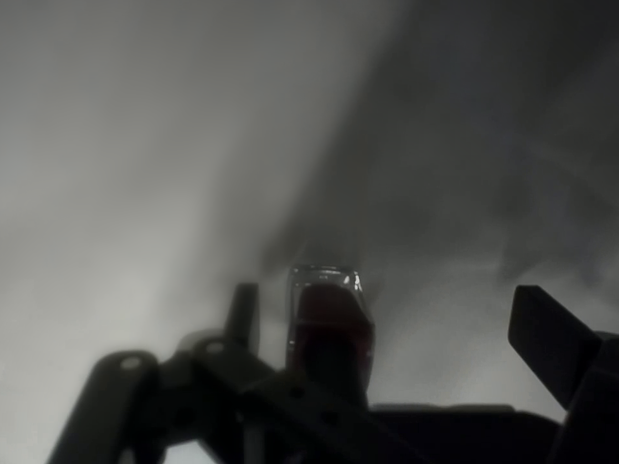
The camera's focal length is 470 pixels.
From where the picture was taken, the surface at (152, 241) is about 18 centimetres away.
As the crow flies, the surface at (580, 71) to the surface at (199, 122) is 13 centimetres.
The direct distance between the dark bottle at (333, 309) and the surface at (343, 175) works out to 5 centimetres.
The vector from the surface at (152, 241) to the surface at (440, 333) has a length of 12 centimetres.
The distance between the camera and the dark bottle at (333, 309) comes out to 15 centimetres.
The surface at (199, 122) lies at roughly 16 centimetres from the camera.
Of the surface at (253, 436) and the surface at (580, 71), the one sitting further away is the surface at (580, 71).
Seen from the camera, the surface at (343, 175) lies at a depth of 17 centimetres.
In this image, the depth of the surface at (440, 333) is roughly 19 centimetres.
